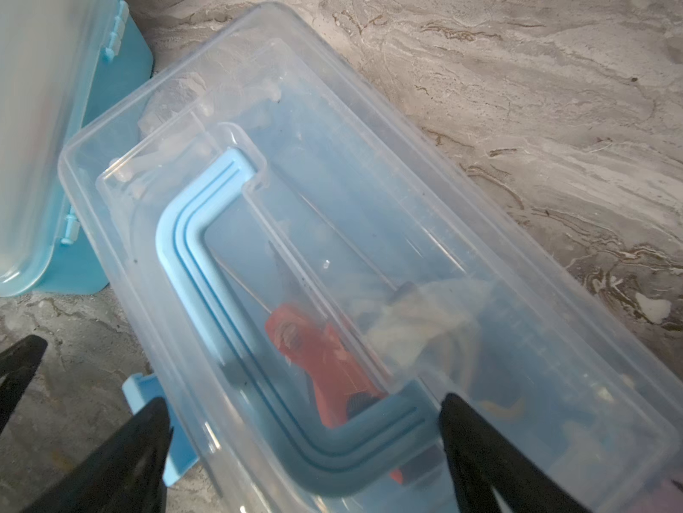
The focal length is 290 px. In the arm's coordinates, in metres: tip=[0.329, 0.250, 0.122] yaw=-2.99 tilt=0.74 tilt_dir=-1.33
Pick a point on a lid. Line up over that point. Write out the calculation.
Lid: pixel (1, 57)
Going straight down, the gripper lands at: (322, 374)
Offset right in the picture ≈ -0.195 m
Offset up in the picture ≈ 0.178 m
Picture right, in the arm's axes = (cos(yaw), sin(yaw)) = (cos(-2.99), sin(-2.99)) = (-0.989, -0.151)
Picture up, in the arm's axes = (-sin(yaw), cos(yaw)) = (0.151, -0.989)
Move = offset right × picture right + offset up × picture up = -0.195 × (-0.989, -0.151) + 0.178 × (0.151, -0.989) = (0.220, -0.147) m
Goal = tip + move = (0.329, 0.250) + (0.220, -0.147) = (0.549, 0.103) m
Length of the move = √(0.220² + (-0.147)²) = 0.265 m
Already lined up (within 0.02 m)? 0.265 ≥ 0.02, so no
